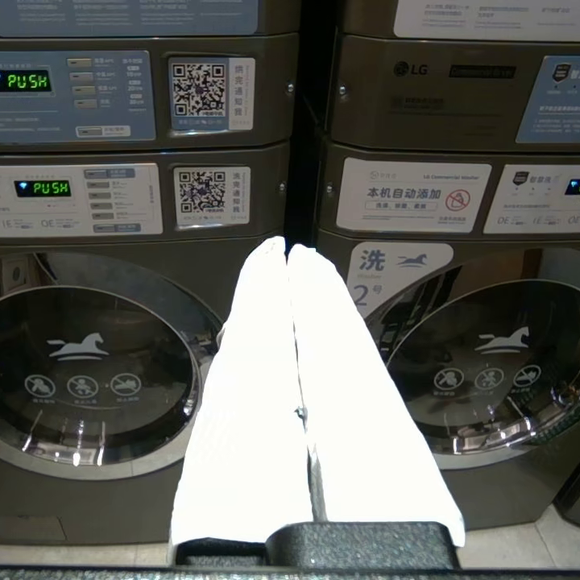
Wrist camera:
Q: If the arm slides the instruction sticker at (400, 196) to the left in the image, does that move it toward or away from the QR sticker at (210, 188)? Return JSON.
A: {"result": "toward"}
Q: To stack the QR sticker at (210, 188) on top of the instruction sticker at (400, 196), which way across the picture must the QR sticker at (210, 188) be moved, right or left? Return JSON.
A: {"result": "right"}
